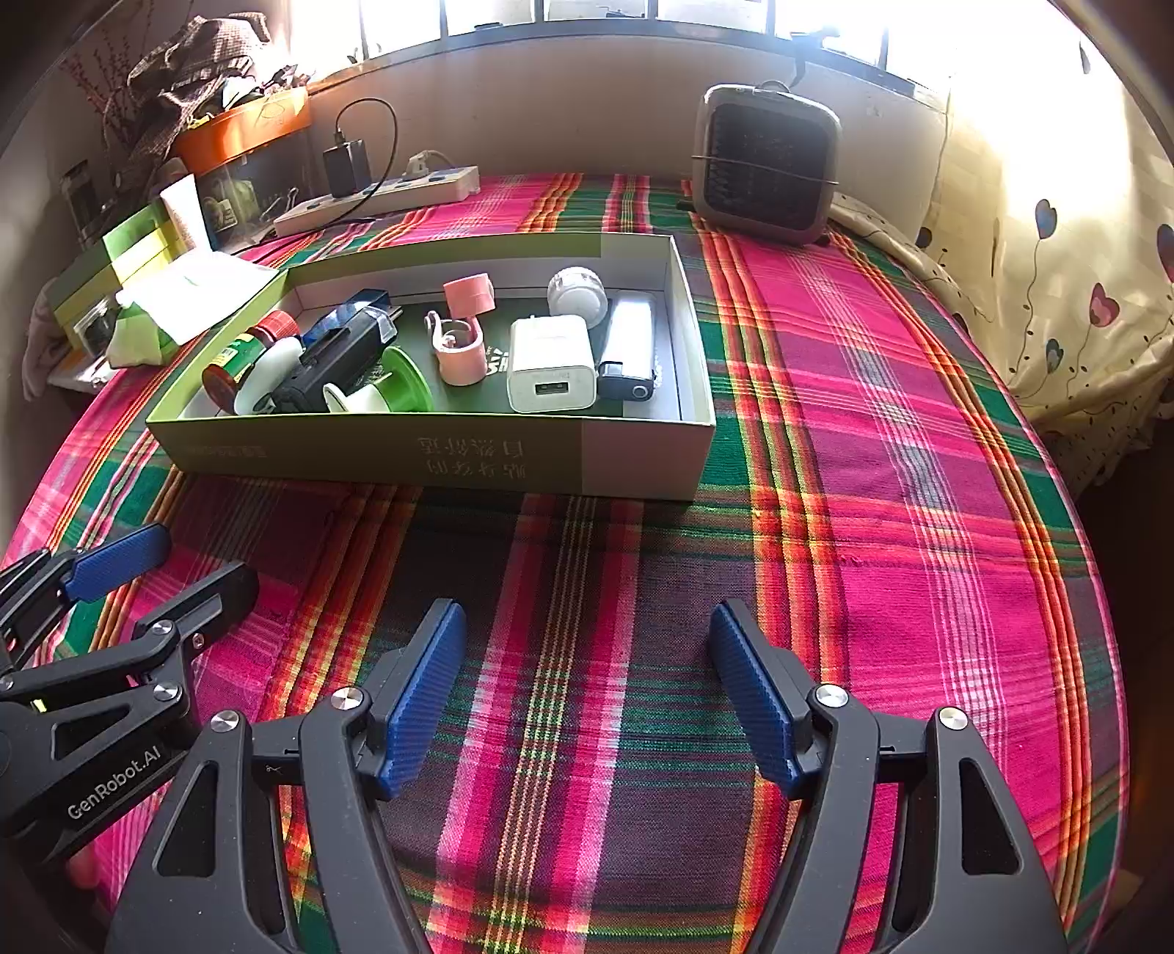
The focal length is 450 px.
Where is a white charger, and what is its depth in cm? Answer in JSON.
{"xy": [552, 365], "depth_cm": 15.8}
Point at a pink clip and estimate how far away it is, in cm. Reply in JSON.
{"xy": [458, 343], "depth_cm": 18.7}
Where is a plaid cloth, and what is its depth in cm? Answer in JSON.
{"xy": [882, 505], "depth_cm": 14.6}
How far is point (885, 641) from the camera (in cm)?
11.4
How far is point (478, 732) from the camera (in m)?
0.104
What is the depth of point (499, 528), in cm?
14.3
